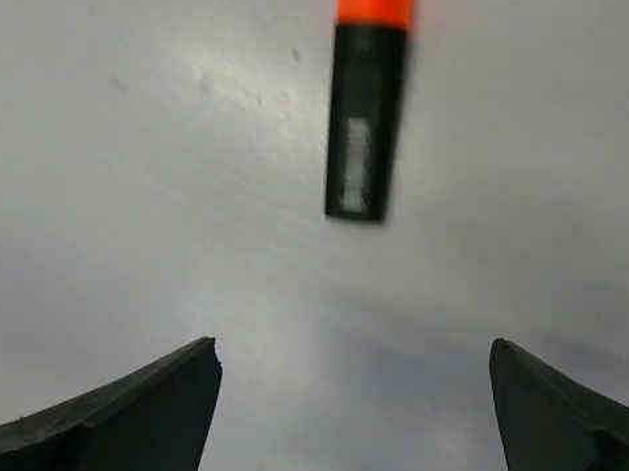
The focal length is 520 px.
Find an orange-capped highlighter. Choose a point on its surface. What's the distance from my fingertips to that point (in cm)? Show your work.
Where the fingertips would meet: at (352, 353), depth ≈ 14.9 cm
Orange-capped highlighter: at (377, 0), depth ≈ 18.4 cm
Forward = object depth - fingertip depth = 18.4 - 14.9 = 3.5 cm
Right of the fingertips ≈ 0.8 cm
Down from the fingertips ≈ -12.1 cm
Distance = sqrt(forward^2 + right^2 + down^2) = sqrt(3.5^2 + 0.8^2 + (-12.1)^2) = 12.6 cm
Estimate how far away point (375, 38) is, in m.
0.19
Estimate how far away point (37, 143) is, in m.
0.22
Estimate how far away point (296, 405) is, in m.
0.23
